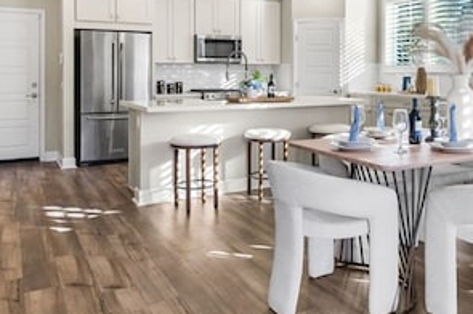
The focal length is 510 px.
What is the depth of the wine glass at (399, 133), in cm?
278.5
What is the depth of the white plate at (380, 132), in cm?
309.3
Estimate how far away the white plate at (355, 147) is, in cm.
266.0
